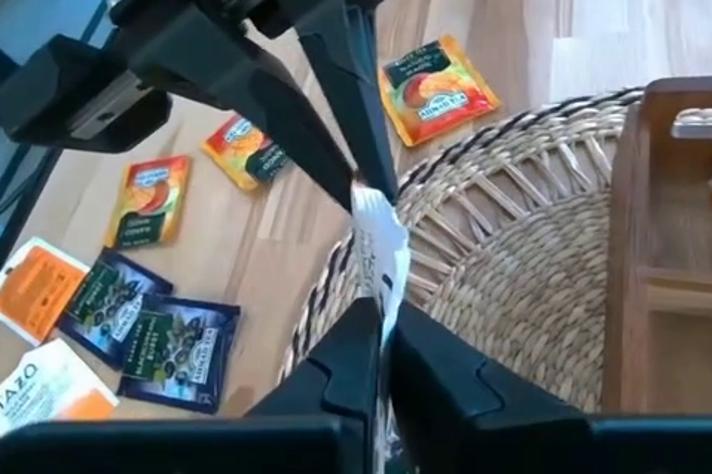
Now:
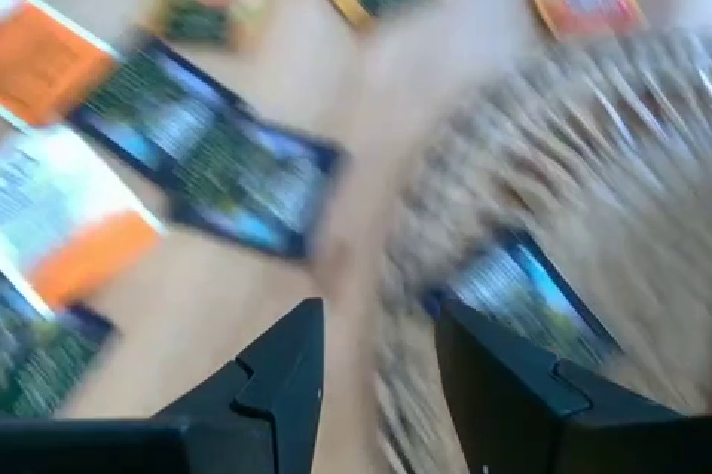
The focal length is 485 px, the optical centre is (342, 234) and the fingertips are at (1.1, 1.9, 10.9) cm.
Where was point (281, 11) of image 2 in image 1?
[195, 199]
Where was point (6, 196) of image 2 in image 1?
[17, 400]
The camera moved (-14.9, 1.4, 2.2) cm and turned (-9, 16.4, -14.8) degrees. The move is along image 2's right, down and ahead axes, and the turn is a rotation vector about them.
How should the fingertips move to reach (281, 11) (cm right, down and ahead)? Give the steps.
Same point in image 1: (195, 199)
Lens distortion: small
Corrected for the turn = (195, 199) rotated by (9, -16.4, 14.8) degrees = (45, 47)
Disparity in x = 45 - 281 = -236 px
Pixels from centre = 45 - 342 = -297 px
Depth = (focal length * move right - pixels from centre * move ahead) / disparity = (485 * (-14.9) - (-297) * 2.2) / (-236) = (-7226.5 - (-653.4)) / (-236) = -6573.1 / (-236) = 27.9 cm
Right of the camera ~ -3.5 cm
Down from the camera ~ -13.0 cm
Offset = (right, down, depth) - fingertips = (-3.5, -13.0, 27.9) - (1.1, 1.9, 10.9) = (-4.6, -14.9, 17.0) cm
Between the fingers? no
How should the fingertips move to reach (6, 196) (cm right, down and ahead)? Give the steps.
Same point in image 1: (17, 400)
Lens distortion: small
Corrected for the turn = (17, 400) rotated by (9, -16.4, 14.8) degrees = (-257, 224)
Disparity in x = -257 - 6 = -263 px
Pixels from centre = -257 - 342 = -599 px
Depth = (focal length * move right - pixels from centre * move ahead) / disparity = (485 * (-14.9) - (-599) * 2.2) / (-263) = (-7226.5 - (-1317.8)) / (-263) = -5908.7 / (-263) = 22.5 cm
Right of the camera ~ -15.8 cm
Down from the camera ~ -1.8 cm
Offset = (right, down, depth) - fingertips = (-15.8, -1.8, 22.5) - (1.1, 1.9, 10.9) = (-16.9, -3.7, 11.6) cm
Between the fingers? no
